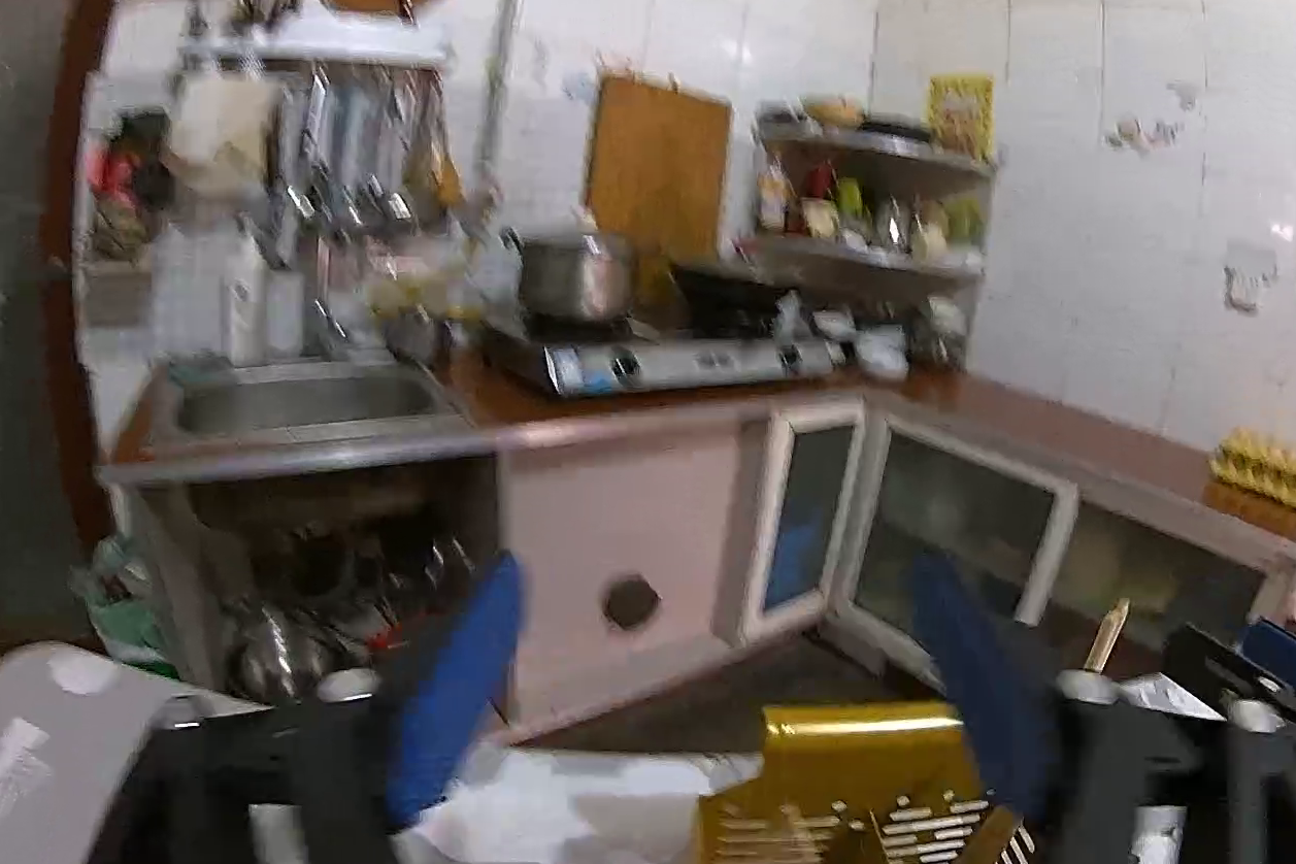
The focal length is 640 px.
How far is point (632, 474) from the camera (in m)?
1.171
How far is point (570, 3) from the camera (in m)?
1.321
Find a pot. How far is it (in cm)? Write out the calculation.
Location: (574, 277)
Endpoints: (520, 277), (633, 277)
Size in the image = 633 - 520 = 113 px
Real size ≈ 21.9 cm
Depth = focal length × real size / size in the image = 640 × 21.9 / 113 = 124.0 cm
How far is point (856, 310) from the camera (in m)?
2.117
